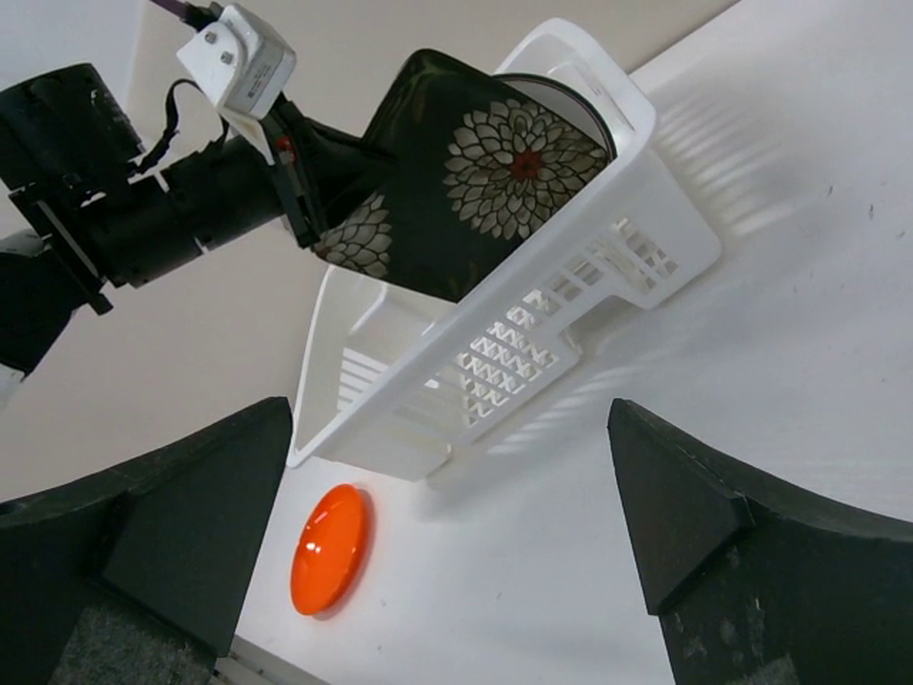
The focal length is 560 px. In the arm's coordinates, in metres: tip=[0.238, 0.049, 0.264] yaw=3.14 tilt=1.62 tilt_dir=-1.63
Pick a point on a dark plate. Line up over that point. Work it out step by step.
Dark plate: at (485, 170)
Spot straight below the gripper: (842, 624)
Error right in the image ≈ -0.069 m
Error up in the image ≈ 0.321 m
Image right, in the arm's axes = (cos(yaw), sin(yaw)) = (cos(3.14), sin(3.14)) = (-1.000, 0.002)
Image up, in the arm's axes = (-sin(yaw), cos(yaw)) = (-0.002, -1.000)
Move = error right · image right + error up · image up = -0.069 · (-1.000, 0.002) + 0.321 · (-0.002, -1.000) = (0.068, -0.321) m
Target = tip + move = (0.238, 0.049) + (0.068, -0.321) = (0.306, -0.272) m
Length of the move = √(0.068² + (-0.321)²) = 0.328 m
Lined up before the move (within 0.02 m)? 0.328 ≥ 0.02, so no
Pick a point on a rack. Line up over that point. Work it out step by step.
Rack: at (551, 354)
Spot straight below the gripper: (842, 624)
Error right in the image ≈ -0.120 m
Error up in the image ≈ 0.233 m
Image right, in the arm's axes = (cos(yaw), sin(yaw)) = (cos(3.14), sin(3.14)) = (-1.000, 0.002)
Image up, in the arm's axes = (-sin(yaw), cos(yaw)) = (-0.002, -1.000)
Move = error right · image right + error up · image up = -0.120 · (-1.000, 0.002) + 0.233 · (-0.002, -1.000) = (0.120, -0.233) m
Target = tip + move = (0.238, 0.049) + (0.120, -0.233) = (0.358, -0.184) m
Length of the move = √(0.120² + (-0.233)²) = 0.262 m
Lined up before the move (within 0.02 m)? 0.262 ≥ 0.02, so no
